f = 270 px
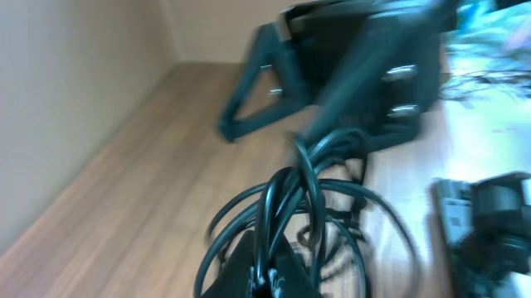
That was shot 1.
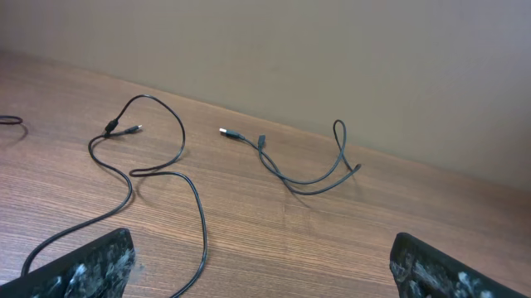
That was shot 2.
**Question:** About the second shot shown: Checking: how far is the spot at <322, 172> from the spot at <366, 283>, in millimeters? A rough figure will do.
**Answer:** About 216 mm.

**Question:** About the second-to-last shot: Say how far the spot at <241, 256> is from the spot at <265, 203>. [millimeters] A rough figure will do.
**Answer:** About 21 mm.

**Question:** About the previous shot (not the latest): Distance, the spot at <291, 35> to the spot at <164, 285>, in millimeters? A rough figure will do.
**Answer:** About 411 mm.

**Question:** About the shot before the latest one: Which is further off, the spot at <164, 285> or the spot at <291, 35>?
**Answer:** The spot at <164, 285>.

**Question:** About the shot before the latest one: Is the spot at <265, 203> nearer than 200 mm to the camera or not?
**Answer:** Yes.

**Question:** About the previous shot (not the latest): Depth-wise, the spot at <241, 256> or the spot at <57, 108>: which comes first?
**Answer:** The spot at <241, 256>.

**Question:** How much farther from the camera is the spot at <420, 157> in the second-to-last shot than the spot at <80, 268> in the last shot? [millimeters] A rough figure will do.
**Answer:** 471 mm.

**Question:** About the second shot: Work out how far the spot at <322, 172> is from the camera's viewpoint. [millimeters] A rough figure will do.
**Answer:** About 492 mm.

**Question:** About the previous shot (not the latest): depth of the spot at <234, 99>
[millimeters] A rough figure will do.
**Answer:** About 160 mm.

